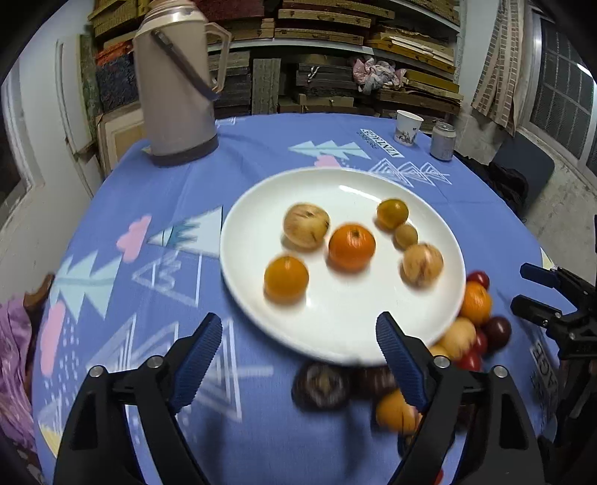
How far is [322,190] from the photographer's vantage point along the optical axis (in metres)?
0.301

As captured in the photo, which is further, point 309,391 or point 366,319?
point 366,319

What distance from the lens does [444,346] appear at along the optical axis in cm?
14.6

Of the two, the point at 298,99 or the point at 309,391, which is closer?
the point at 309,391

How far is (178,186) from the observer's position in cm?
33.4

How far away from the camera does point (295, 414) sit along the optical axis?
0.142 meters

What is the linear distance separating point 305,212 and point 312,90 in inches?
51.82

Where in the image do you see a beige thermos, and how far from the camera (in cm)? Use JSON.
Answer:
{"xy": [174, 85], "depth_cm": 27.5}

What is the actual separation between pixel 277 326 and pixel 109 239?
279mm

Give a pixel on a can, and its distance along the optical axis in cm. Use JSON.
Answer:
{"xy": [443, 141], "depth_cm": 42.8}

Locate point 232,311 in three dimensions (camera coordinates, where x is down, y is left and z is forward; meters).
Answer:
(0.052, 0.061, 0.198)

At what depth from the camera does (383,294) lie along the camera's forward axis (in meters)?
0.208

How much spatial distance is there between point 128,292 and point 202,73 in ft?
1.292

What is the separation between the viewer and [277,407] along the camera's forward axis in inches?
5.69

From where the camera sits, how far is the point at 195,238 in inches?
10.11

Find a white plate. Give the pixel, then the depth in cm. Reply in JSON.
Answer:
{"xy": [336, 190], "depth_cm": 30.4}

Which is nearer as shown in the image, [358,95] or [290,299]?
[290,299]

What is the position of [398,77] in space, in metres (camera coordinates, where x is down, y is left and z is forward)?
(-1.131, -0.632, 1.038)

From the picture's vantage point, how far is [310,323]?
0.609 ft

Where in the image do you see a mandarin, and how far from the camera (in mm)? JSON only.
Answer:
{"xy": [352, 247], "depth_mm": 201}

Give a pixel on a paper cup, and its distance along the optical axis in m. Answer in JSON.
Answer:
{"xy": [408, 127], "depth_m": 0.464}

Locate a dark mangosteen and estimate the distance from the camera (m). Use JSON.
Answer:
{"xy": [322, 385], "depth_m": 0.140}

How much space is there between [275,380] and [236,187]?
10.76 inches
